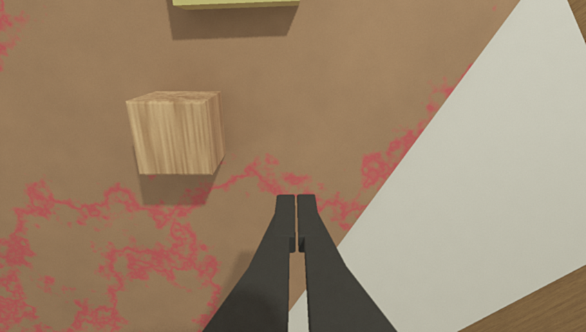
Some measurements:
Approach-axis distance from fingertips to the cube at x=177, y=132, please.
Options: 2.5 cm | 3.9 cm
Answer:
3.9 cm
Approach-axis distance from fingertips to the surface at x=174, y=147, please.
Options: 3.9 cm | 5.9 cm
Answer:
3.9 cm
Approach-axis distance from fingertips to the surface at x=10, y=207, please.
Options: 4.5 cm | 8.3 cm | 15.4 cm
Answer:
8.3 cm
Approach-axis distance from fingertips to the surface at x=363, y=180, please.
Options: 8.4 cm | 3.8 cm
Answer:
8.4 cm
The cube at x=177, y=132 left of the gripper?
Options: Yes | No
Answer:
Yes
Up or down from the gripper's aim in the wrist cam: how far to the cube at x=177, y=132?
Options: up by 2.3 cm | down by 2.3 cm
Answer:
up by 2.3 cm
